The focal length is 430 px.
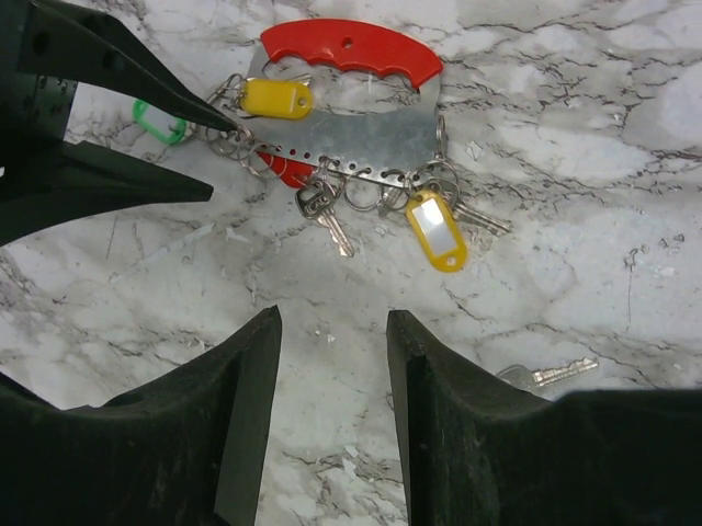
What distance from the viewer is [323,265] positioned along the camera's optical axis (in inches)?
10.44

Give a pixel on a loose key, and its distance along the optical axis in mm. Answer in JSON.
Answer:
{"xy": [554, 375], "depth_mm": 230}

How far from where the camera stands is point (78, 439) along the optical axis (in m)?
0.042

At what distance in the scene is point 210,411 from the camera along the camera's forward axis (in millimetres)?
71

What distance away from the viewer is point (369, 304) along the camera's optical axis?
0.845ft

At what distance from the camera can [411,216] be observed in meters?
0.244

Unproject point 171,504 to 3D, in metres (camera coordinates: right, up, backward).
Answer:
(-0.026, -0.035, -0.062)

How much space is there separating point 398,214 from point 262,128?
0.343 ft

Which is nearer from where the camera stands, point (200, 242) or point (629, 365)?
point (629, 365)

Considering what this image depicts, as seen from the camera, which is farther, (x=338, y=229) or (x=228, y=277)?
(x=228, y=277)

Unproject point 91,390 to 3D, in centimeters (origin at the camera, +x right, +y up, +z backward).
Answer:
(-19.1, -9.2, -31.3)

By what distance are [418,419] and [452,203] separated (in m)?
0.177

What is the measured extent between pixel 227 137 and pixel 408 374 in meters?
0.236

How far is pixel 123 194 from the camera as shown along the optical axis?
0.663 ft

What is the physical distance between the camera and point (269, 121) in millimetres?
274

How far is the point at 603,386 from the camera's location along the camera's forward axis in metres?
0.224

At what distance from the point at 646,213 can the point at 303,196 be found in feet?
0.618

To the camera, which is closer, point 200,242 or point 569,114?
point 569,114
